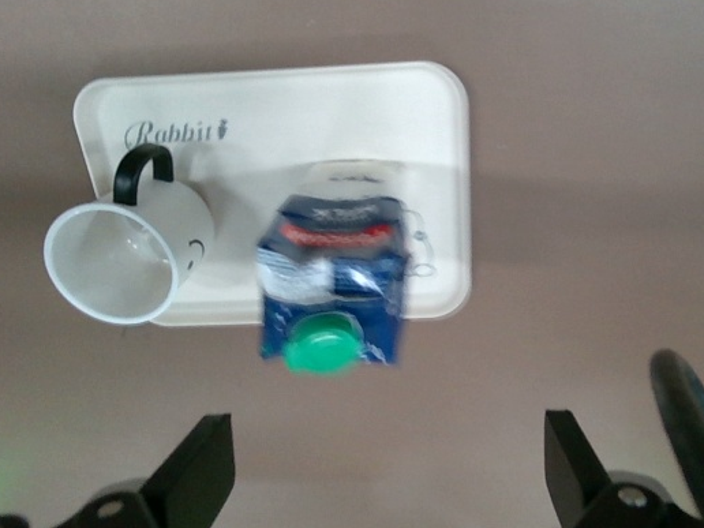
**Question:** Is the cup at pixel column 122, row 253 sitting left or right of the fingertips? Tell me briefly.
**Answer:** For the cup at pixel column 122, row 253, it's left.

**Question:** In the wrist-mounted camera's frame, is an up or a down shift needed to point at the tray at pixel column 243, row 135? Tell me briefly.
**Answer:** The answer is up.

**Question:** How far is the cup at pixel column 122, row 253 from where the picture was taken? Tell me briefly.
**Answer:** About 0.438 m.

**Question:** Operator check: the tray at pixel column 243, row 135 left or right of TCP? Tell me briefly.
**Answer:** The answer is left.

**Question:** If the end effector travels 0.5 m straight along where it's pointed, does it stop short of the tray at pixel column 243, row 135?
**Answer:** no

